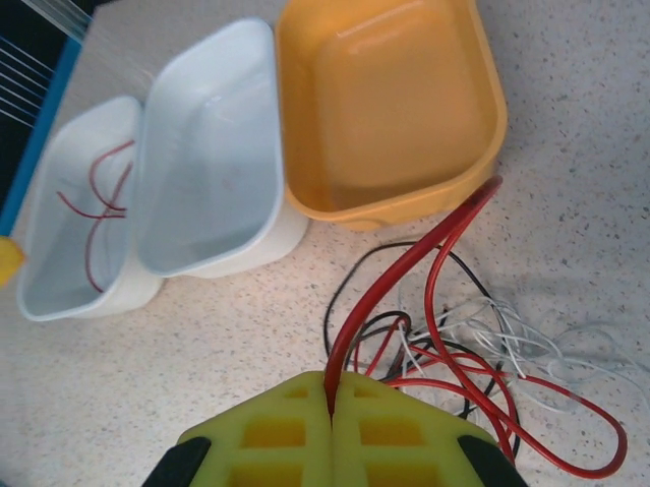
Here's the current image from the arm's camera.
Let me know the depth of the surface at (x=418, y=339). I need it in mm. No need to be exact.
About 287 millimetres

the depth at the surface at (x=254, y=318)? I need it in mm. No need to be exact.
About 358 millimetres

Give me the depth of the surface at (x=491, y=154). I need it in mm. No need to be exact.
About 241 millimetres

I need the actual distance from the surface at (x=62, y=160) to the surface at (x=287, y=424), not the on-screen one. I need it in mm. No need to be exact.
About 542 millimetres

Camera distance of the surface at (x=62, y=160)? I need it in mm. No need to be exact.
About 489 millimetres

